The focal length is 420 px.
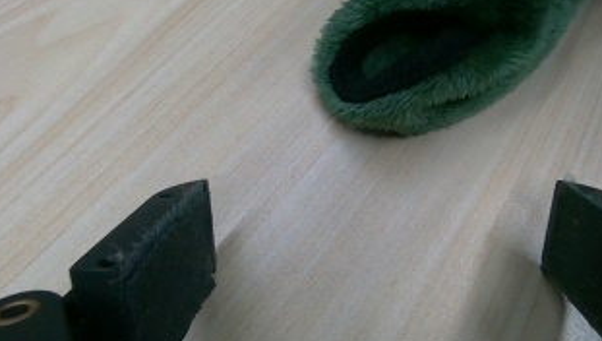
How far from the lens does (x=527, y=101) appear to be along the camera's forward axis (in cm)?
12.2

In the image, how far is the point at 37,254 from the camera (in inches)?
4.39

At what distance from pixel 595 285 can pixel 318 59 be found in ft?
0.293

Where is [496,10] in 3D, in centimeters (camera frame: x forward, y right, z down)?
(10.4, 5.0, -4.1)

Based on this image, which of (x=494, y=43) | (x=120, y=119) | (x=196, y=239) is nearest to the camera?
(x=196, y=239)

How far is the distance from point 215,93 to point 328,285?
6.8 centimetres

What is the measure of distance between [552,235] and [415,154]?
43 millimetres

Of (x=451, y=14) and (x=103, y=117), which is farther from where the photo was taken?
(x=103, y=117)

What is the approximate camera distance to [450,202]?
0.108 metres

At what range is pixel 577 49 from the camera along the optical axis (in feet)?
0.427

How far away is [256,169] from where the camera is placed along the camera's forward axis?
11.8 centimetres

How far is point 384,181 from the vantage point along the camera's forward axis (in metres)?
0.113

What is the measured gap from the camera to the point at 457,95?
10.6 centimetres

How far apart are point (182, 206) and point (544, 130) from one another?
0.333 feet

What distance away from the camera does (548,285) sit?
0.096 meters

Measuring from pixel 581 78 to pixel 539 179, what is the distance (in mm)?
42

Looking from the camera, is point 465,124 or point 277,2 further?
point 277,2

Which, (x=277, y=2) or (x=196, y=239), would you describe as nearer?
(x=196, y=239)

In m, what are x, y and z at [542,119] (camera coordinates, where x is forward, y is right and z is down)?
(0.118, 0.072, -0.015)

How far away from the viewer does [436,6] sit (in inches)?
4.20

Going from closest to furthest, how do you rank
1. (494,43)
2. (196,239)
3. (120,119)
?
(196,239) < (494,43) < (120,119)

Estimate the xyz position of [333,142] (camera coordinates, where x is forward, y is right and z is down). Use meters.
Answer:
(0.120, 0.010, -0.008)
